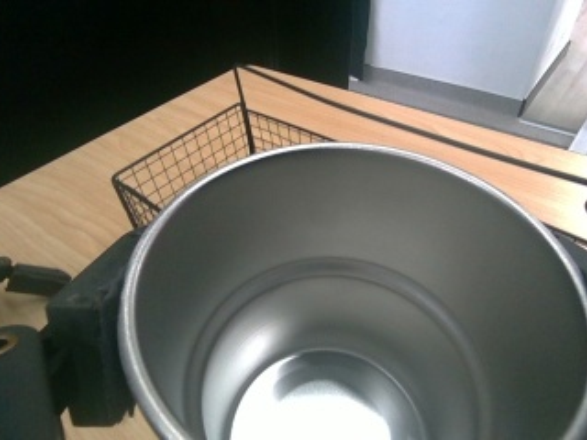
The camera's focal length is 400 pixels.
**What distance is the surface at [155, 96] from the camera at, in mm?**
1247 millimeters.

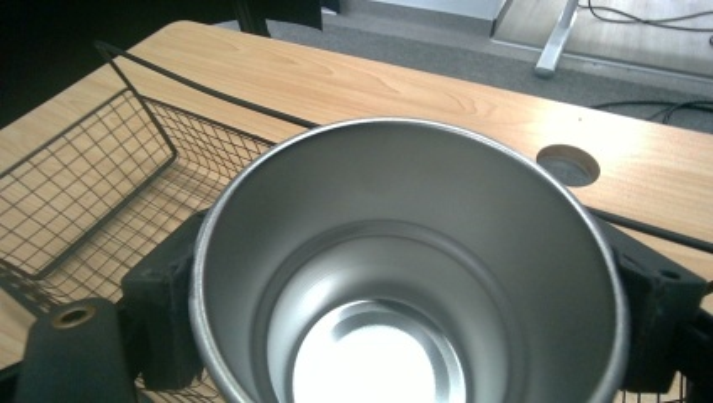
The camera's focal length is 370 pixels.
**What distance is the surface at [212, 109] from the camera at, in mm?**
395 millimeters.

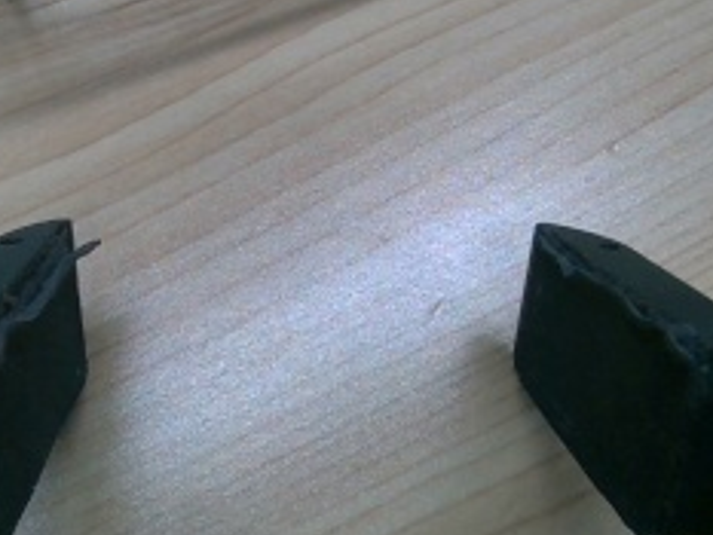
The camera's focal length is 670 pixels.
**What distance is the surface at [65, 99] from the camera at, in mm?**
123 millimeters.

